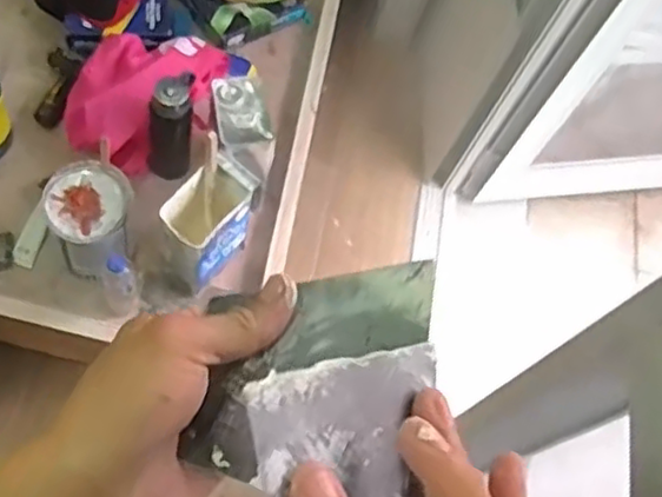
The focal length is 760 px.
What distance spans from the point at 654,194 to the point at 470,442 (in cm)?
127.7

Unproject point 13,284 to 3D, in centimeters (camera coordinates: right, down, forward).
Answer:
(-63.0, 7.2, 143.0)

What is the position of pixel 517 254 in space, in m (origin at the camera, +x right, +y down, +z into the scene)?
(0.494, 0.016, 2.189)

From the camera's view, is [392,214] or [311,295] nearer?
[311,295]

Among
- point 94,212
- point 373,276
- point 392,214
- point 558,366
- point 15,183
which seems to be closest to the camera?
point 373,276

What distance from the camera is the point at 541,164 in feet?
6.598

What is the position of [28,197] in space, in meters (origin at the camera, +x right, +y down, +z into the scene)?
(-0.639, -0.109, 1.526)

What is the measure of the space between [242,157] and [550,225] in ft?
3.422

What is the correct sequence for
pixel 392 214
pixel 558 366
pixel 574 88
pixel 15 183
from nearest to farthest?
pixel 558 366 → pixel 15 183 → pixel 574 88 → pixel 392 214

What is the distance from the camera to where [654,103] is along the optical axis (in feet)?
6.419

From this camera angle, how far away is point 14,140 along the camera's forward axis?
153.8 cm

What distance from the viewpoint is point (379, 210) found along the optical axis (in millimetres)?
2009

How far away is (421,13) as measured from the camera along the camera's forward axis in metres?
2.194

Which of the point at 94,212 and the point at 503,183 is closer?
the point at 94,212

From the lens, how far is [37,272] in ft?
4.736

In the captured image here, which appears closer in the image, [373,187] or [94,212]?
[94,212]

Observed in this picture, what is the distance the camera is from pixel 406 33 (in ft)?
7.256

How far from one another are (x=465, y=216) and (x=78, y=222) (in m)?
1.160

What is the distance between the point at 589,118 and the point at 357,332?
1.772m

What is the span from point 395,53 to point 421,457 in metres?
2.080

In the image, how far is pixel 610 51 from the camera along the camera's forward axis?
1.596 metres

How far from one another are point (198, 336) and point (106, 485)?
0.214 ft

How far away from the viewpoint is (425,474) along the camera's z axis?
0.778 ft
